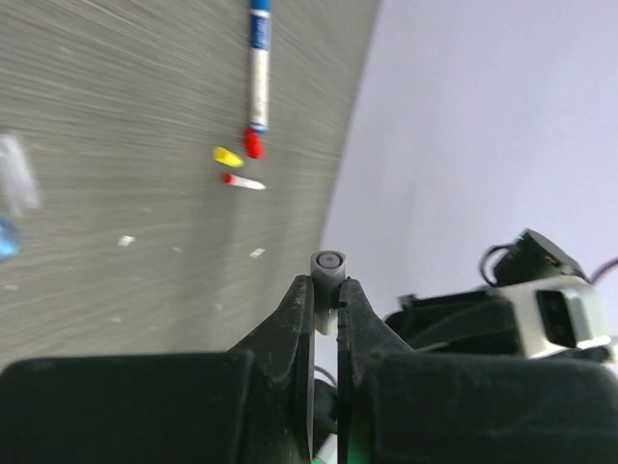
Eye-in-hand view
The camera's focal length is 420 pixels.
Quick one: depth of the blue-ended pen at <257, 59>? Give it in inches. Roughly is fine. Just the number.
15
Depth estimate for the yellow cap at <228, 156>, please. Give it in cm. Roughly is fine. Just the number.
39
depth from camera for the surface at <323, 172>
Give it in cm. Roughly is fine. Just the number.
69
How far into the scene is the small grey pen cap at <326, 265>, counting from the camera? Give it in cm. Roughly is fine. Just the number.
14
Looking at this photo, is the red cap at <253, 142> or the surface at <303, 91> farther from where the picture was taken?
surface at <303, 91>
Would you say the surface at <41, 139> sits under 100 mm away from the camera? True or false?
False.
